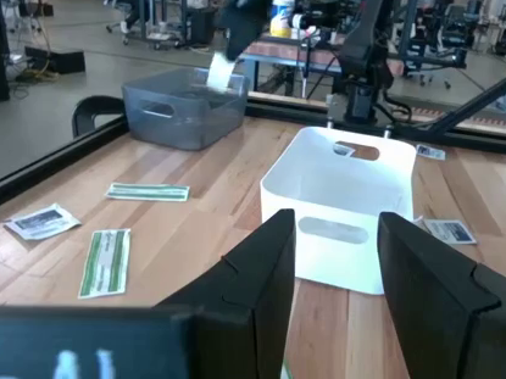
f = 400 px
1. how far should the hand go to the side and up or down to be in front of the green strip @ (90,265)
That's 20.0 cm to the left and 14.4 cm down.
2. Find the depth of the green strip @ (90,265).
About 34.2 cm from the camera.
